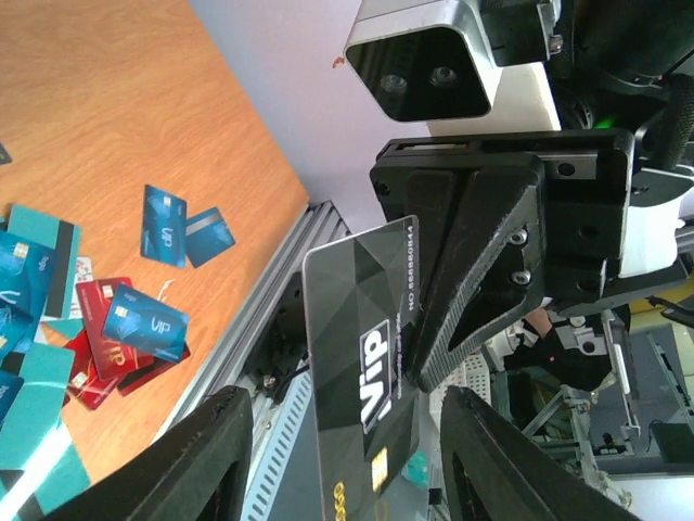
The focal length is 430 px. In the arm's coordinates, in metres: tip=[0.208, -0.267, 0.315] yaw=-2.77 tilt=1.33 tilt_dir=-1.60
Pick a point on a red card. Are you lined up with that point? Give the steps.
Red card: pixel (85, 385)
Where the gripper would land if it went straight down: (314, 414)
Gap right in the image ≈ 0.084 m, after correcting for the viewing angle (in raw pixels, the point is left of the landing spot)
Gap up in the image ≈ 0.091 m
Image right, in the arm's axes = (cos(yaw), sin(yaw)) = (cos(-2.77), sin(-2.77)) = (-0.932, -0.363)
Image up, in the arm's axes = (-sin(yaw), cos(yaw)) = (0.363, -0.932)
Move = gap right * image right + gap up * image up = 0.084 * (-0.932, -0.363) + 0.091 * (0.363, -0.932) = (-0.045, -0.115) m
New position = tip + move = (0.208, -0.267) + (-0.045, -0.115) = (0.163, -0.382) m
Distance to move = sqrt((-0.045)^2 + (-0.115)^2) = 0.123 m
Lined up (within 0.02 m)? 0.123 >= 0.02, so no
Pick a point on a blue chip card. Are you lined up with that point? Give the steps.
Blue chip card: pixel (163, 244)
Where the gripper would land if it went straight down: (314, 414)
Gap right in the image ≈ 0.105 m, after correcting for the viewing angle (in raw pixels, the point is left of the landing spot)
Gap up in the image ≈ 0.251 m
Image right, in the arm's axes = (cos(yaw), sin(yaw)) = (cos(-2.77), sin(-2.77)) = (-0.932, -0.363)
Image up, in the arm's axes = (-sin(yaw), cos(yaw)) = (0.363, -0.932)
Move = gap right * image right + gap up * image up = 0.105 * (-0.932, -0.363) + 0.251 * (0.363, -0.932) = (-0.007, -0.272) m
New position = tip + move = (0.208, -0.267) + (-0.007, -0.272) = (0.201, -0.539) m
Distance to move = sqrt((-0.007)^2 + (-0.272)^2) = 0.272 m
Lined up (within 0.02 m)? 0.272 >= 0.02, so no
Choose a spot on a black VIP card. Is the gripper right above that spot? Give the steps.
Black VIP card: pixel (362, 277)
Where the gripper would land if it went straight down: (314, 414)
Gap right in the image ≈ -0.003 m
Gap up in the image ≈ 0.032 m
Image right, in the arm's axes = (cos(yaw), sin(yaw)) = (cos(-2.77), sin(-2.77)) = (-0.932, -0.363)
Image up, in the arm's axes = (-sin(yaw), cos(yaw)) = (0.363, -0.932)
Move = gap right * image right + gap up * image up = -0.003 * (-0.932, -0.363) + 0.032 * (0.363, -0.932) = (0.014, -0.029) m
New position = tip + move = (0.208, -0.267) + (0.014, -0.029) = (0.222, -0.296) m
Distance to move = sqrt(0.014^2 + (-0.029)^2) = 0.032 m
Lined up (within 0.02 m)? 0.032 >= 0.02, so no
